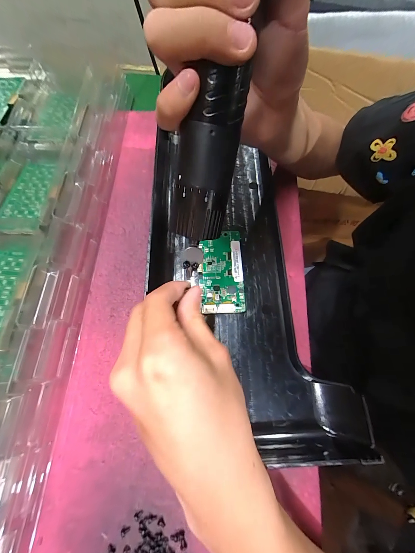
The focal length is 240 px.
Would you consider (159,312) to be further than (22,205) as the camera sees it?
No

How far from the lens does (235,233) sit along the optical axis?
277 mm

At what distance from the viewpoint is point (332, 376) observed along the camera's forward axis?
309 millimetres

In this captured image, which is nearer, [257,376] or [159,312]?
[159,312]

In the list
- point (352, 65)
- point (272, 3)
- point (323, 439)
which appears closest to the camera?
point (272, 3)

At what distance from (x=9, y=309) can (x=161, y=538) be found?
0.23 metres

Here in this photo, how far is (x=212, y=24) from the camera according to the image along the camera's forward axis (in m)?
0.10

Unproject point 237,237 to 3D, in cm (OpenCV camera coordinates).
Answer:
(3.6, -4.5, 27.7)

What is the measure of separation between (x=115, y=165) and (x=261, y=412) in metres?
0.34

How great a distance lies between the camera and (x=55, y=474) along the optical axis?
0.22 meters

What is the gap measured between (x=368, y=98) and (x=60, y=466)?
0.67 metres

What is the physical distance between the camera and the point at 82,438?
0.22 metres

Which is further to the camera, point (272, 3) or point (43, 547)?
point (43, 547)

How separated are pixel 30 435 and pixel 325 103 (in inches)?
24.18

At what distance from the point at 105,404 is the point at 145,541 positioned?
0.11m

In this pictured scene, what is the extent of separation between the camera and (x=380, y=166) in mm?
272

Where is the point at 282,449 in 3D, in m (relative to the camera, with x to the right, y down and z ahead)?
(0.062, 0.142, 0.196)

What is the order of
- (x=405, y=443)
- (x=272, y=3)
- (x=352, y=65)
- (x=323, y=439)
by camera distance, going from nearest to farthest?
(x=272, y=3) → (x=323, y=439) → (x=405, y=443) → (x=352, y=65)

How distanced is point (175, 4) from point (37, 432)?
0.31 metres

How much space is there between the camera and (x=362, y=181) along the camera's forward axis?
0.30 m

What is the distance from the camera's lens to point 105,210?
30.4cm

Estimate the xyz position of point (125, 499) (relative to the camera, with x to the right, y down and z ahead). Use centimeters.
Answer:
(-6.7, 18.6, 21.0)

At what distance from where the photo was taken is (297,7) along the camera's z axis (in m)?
0.11
